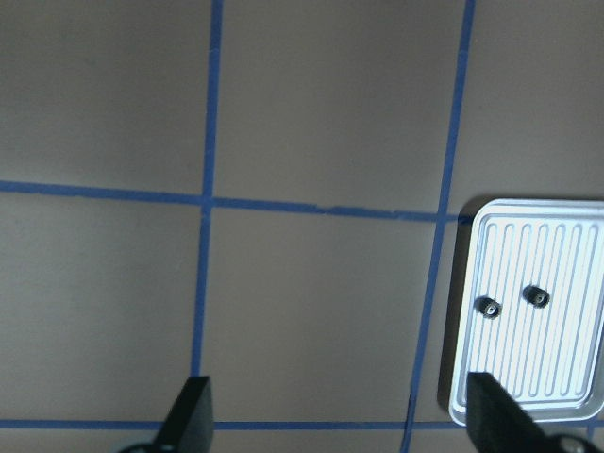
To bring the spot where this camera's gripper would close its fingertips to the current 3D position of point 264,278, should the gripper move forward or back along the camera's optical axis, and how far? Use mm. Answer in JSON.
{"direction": "forward", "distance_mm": 285}

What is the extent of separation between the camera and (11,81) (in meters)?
0.380

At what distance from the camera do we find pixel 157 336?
442 mm

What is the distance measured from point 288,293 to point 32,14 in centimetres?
34.0

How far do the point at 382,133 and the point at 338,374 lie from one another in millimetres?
259

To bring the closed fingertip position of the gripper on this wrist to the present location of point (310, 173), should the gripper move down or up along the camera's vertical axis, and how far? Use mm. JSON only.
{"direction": "up", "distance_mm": 110}

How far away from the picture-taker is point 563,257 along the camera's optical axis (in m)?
0.484

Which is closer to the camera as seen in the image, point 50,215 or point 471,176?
point 50,215

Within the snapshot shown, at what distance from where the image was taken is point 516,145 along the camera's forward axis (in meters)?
0.452

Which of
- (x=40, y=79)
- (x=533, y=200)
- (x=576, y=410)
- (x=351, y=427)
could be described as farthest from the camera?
(x=576, y=410)

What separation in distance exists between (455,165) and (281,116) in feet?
0.601

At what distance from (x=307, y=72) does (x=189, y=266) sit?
0.717 feet

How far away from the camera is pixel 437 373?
49.3 cm

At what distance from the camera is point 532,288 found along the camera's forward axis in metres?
0.485

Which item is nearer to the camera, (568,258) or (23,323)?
(23,323)

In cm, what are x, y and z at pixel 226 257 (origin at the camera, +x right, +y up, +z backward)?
(-7.6, -3.0, -43.6)

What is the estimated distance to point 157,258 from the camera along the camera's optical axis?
16.80 inches

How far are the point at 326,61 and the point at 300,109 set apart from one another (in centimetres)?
5.0

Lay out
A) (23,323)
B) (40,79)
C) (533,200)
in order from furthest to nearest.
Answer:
(533,200), (23,323), (40,79)

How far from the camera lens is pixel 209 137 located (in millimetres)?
411

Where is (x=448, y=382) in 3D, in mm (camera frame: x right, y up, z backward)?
(163, -176, -495)

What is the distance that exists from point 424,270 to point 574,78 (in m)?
0.248

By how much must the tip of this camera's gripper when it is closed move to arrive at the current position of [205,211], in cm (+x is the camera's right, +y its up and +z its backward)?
(-10.7, 7.2, -26.4)

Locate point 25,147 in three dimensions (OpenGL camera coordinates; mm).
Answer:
(-249, 71, -392)

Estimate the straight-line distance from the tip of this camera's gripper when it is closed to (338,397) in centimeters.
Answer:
34.9

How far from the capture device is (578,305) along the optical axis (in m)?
0.498

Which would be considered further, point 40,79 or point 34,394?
point 34,394
